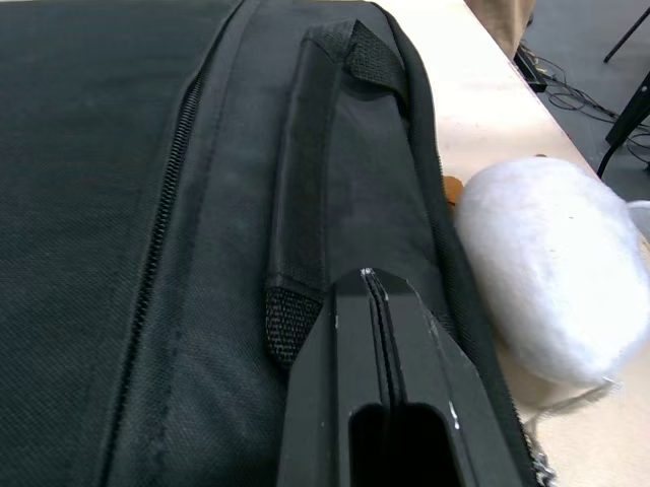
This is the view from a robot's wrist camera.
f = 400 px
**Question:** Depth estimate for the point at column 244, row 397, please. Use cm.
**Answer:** Its depth is about 8.0 cm.

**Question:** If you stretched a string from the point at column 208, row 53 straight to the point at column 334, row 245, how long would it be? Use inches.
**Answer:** They're about 4.4 in apart.

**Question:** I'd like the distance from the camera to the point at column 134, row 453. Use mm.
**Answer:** Somewhere near 73 mm.

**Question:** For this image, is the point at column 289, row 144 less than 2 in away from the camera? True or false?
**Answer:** false

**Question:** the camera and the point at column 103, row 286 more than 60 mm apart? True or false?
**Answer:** true

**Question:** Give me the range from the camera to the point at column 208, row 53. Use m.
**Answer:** About 0.168 m.

